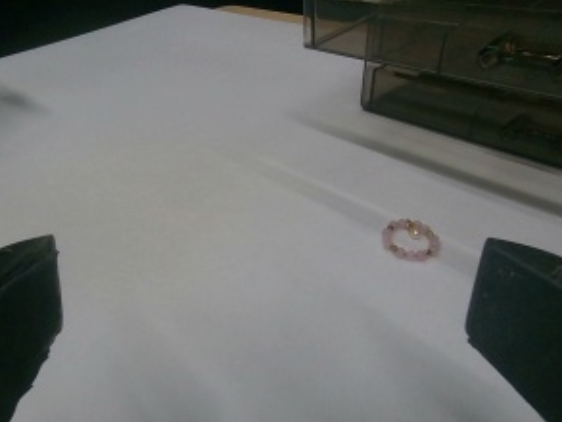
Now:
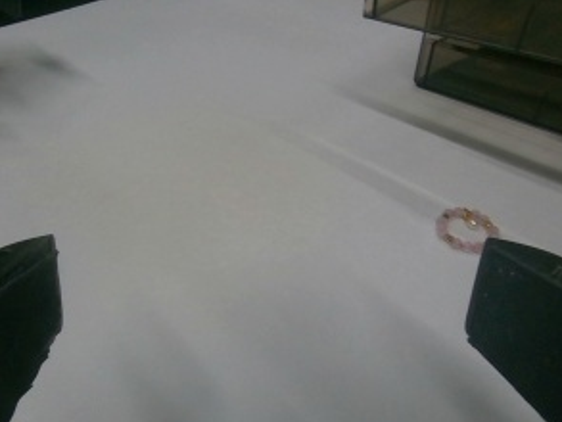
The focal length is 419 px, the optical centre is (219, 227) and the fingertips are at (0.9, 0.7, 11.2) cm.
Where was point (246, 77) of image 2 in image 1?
[201, 107]
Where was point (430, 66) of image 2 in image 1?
[373, 91]
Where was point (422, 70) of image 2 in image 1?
[367, 95]
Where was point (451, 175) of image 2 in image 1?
[395, 190]
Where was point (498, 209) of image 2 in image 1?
[438, 219]
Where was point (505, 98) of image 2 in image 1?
[443, 118]
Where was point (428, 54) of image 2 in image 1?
[371, 81]
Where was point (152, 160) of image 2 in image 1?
[110, 186]
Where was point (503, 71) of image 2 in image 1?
[441, 95]
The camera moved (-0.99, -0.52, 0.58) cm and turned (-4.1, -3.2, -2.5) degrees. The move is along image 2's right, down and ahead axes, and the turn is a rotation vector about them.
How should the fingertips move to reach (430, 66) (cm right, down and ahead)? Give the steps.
Match in image 1: (373, 91)
Lens distortion: small
Corrected for the turn = (373, 91) rotated by (4.1, 3.2, 2.5) degrees = (411, 61)
Parallax in x = 411 − 430 = -19 px
Pixels from centre = 411 − 219 = 192 px
Depth = (focal length × move right − pixels from centre × move ahead) / parallax = (419 × (-0.99) − 192 × 0.58) / (-19) = (-414.81 − 111.36) / (-19) = -526.17 / (-19) = 27.7 cm
Right of the camera ≈ 14.1 cm
Down from the camera ≈ -10.8 cm
From the fingertips = (right, down, depth) − fingertips = (14.1, -10.8, 27.7) − (0.9, 0.7, 11.2) = (13.2, -11.5, 16.5) cm
Would the fingertips close on that exact spot? no
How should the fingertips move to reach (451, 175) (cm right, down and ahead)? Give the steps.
Match in image 1: (395, 190)
Lens distortion: small
Corrected for the turn = (395, 190) rotated by (4.1, 3.2, 2.5) degrees = (427, 167)
Parallax in x = 427 − 451 = -24 px
Pixels from centre = 427 − 219 = 208 px
Depth = (focal length × move right − pixels from centre × move ahead) / parallax = (419 × (-0.99) − 208 × 0.58) / (-24) = (-414.81 − 120.64) / (-24) = -535.45 / (-24) = 22.3 cm
Right of the camera ≈ 12.5 cm
Down from the camera ≈ -2.8 cm
From the fingertips = (right, down, depth) − fingertips = (12.5, -2.8, 22.3) − (0.9, 0.7, 11.2) = (11.6, -3.5, 11.1) cm
Would the fingertips close on that exact spot? no
